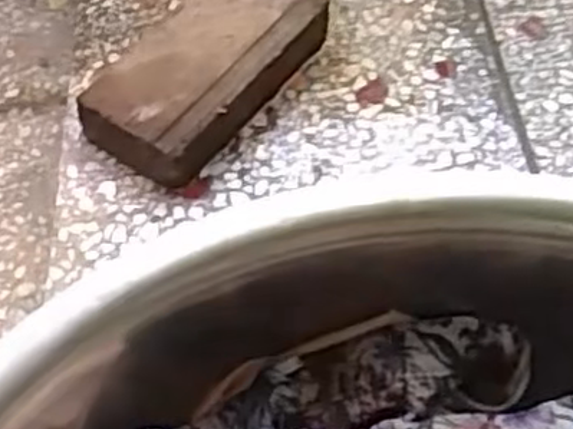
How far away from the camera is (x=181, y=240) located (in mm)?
495

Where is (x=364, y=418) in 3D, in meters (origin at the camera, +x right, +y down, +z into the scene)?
(0.044, 0.119, 0.551)

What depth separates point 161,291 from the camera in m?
0.49

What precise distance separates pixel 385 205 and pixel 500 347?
124 mm

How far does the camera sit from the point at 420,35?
2.724 feet

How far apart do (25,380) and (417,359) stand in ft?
0.75

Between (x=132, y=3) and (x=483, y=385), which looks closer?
(x=483, y=385)

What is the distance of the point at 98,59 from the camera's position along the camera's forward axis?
796 mm

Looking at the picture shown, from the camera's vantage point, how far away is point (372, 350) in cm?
56.4

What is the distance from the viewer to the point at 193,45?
751mm

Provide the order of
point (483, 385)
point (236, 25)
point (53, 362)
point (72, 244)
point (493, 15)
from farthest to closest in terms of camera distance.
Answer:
1. point (493, 15)
2. point (236, 25)
3. point (72, 244)
4. point (483, 385)
5. point (53, 362)

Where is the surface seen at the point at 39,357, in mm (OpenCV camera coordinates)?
(-128, 75, 463)

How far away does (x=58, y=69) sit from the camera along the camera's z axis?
92.4 cm

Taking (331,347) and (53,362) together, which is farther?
(331,347)

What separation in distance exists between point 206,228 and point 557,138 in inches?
14.72

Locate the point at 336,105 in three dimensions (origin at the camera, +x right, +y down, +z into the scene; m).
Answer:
(0.042, -0.093, 0.776)

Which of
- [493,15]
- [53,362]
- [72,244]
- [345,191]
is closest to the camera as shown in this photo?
[53,362]

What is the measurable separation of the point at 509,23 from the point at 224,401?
0.47 metres

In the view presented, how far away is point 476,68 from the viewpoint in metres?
0.81

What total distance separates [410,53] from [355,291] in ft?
0.95

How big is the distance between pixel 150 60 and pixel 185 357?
0.857 feet

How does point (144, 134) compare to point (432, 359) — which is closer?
point (432, 359)

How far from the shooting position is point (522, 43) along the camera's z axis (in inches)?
32.45
